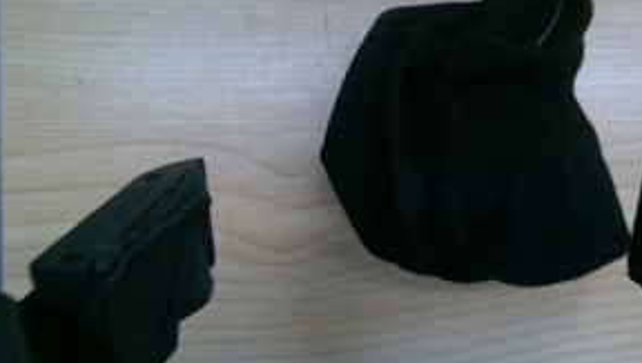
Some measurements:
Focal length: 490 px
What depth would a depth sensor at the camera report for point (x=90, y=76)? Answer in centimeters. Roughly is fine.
around 16cm
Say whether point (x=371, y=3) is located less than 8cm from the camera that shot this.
nope
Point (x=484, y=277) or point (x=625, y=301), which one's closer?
point (x=484, y=277)
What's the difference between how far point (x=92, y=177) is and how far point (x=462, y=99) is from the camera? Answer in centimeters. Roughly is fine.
around 3cm
